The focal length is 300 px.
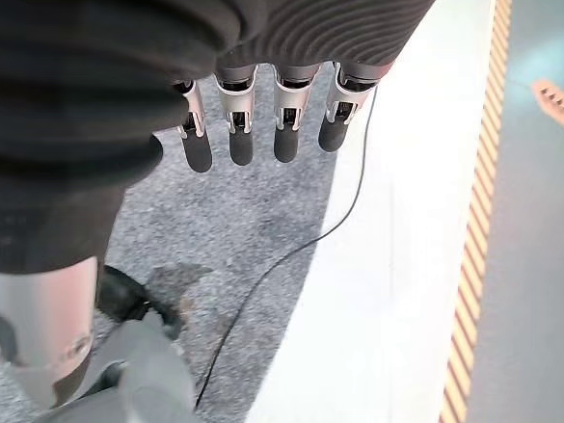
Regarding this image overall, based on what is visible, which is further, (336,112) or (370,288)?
(370,288)

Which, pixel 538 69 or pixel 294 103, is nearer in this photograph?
pixel 294 103

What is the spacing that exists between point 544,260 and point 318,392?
92.6cm

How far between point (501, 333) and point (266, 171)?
2.680ft

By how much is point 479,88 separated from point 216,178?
3.577ft

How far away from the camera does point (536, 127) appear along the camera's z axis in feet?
4.27

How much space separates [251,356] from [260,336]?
0.140ft

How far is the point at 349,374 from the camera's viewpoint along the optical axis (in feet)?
2.25

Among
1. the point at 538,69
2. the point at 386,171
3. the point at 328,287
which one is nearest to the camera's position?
the point at 328,287

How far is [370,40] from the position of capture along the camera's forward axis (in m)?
0.09

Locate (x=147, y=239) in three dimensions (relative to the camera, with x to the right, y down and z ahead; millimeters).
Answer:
(-262, 55, 575)

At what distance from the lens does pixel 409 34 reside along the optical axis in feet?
0.31

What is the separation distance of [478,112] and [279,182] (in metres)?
0.88

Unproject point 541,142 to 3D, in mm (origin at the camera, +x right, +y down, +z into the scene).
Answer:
(1010, -269, 1286)

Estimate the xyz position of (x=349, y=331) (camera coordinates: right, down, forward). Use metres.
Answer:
(0.157, 0.282, 0.716)

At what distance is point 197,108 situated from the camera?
13.2 centimetres

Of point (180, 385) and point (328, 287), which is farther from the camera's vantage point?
point (328, 287)

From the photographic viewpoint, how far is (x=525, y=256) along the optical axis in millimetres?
1046

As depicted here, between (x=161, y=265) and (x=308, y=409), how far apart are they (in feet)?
1.39

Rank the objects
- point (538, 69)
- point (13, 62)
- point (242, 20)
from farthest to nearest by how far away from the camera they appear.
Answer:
1. point (538, 69)
2. point (242, 20)
3. point (13, 62)

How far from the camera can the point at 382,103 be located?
3.142 ft

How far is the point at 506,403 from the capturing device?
0.85m

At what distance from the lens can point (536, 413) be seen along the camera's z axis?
2.878 ft
